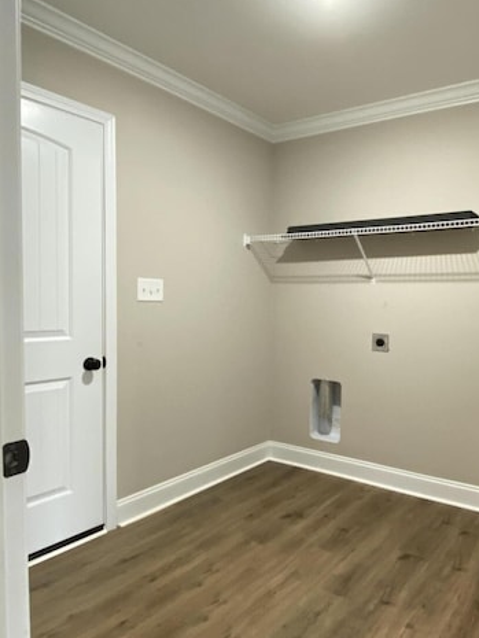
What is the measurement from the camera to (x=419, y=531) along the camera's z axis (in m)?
2.35

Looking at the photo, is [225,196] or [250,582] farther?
[225,196]

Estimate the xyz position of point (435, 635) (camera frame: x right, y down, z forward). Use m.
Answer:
(0.72, 1.17, 1.61)

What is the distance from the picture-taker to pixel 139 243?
2.72 m

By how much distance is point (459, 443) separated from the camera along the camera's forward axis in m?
2.62

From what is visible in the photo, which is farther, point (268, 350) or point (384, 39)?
point (268, 350)

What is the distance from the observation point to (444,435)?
8.80 feet

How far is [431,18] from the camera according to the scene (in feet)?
6.59

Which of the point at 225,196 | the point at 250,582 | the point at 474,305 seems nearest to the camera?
the point at 250,582

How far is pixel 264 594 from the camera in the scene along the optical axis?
194cm

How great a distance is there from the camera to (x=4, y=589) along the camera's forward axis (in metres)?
0.86

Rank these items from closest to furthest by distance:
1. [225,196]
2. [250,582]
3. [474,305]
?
1. [250,582]
2. [474,305]
3. [225,196]

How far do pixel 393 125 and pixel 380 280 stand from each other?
971 millimetres

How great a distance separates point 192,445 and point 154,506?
42cm

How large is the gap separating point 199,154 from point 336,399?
185 centimetres

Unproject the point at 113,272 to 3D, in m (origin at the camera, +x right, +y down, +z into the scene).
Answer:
(-0.62, -0.23, 2.60)

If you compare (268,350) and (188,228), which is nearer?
(188,228)

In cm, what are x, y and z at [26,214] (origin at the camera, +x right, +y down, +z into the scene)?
(-92, -46, 233)

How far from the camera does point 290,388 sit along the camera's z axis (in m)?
3.47

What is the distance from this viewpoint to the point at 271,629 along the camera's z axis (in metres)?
1.73

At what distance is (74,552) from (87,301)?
1211 mm

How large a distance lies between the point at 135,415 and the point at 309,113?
2207 millimetres

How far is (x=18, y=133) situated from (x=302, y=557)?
2063mm
